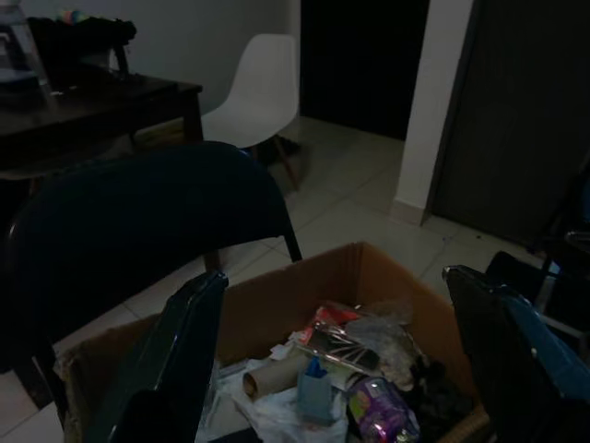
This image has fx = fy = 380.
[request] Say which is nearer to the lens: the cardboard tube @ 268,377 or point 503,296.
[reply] point 503,296
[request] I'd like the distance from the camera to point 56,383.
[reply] 47.6 centimeters
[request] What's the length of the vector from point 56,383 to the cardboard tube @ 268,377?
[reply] 27.1 centimeters
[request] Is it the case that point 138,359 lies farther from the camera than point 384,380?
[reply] no
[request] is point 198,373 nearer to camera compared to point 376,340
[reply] yes
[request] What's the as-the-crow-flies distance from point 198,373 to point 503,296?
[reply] 6.9 centimeters
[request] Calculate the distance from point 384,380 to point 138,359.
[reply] 48.6 centimeters
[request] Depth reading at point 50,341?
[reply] 49.6 centimeters
